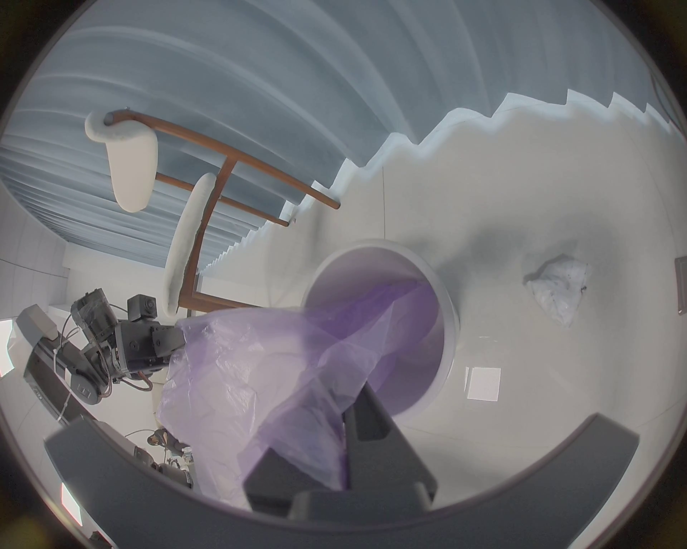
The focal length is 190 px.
Operator: At what distance from the camera does pixel (448, 314) appear in centimeters?
Robot: 15.2
Operator: Report the depth value at pixel (366, 173). Use centimeters.
Robot: 58.5
Operator: Can you tell if pixel (279, 246) is closer to the camera than pixel (248, 150)? Return a boolean.
Robot: false
Operator: What's the depth to pixel (434, 251) in centimeters?
Robot: 39.7
Operator: Find the distance between pixel (460, 249) and the camera. Use centimeters.
Robot: 35.7
Operator: What depth would a depth sensor at the camera report for pixel (443, 205) in centimeters?
Robot: 39.2
